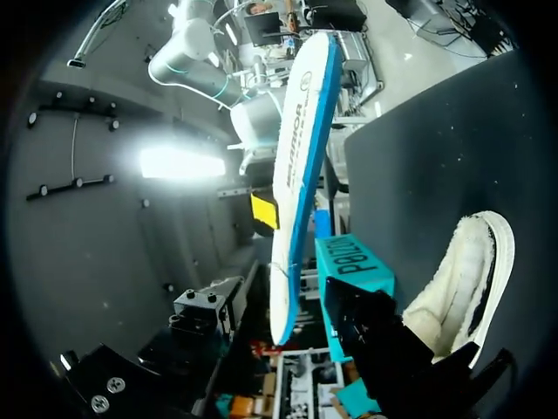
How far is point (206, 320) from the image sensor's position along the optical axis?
0.066 meters

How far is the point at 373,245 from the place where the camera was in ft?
1.624

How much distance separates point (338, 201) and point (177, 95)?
124.94 inches

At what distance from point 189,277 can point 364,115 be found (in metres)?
3.941

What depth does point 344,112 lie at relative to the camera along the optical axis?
2.455m

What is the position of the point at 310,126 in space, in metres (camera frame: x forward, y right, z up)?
(0.080, 0.012, 0.043)

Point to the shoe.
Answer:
(466,279)

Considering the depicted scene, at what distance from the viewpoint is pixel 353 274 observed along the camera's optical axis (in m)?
0.405

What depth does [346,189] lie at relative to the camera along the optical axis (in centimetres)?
131.0

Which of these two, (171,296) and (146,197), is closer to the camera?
(146,197)

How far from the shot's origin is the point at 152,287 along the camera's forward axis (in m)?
2.131

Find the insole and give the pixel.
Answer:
(301,175)

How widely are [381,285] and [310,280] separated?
13.362ft

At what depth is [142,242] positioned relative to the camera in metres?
2.075

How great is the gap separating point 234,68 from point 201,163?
353.3 cm

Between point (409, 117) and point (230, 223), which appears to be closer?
point (409, 117)

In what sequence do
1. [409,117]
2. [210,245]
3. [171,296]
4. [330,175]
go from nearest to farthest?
[409,117], [330,175], [171,296], [210,245]

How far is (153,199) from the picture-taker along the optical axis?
232.3cm

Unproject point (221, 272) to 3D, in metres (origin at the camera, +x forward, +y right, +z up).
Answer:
(4.550, -1.681, -1.533)
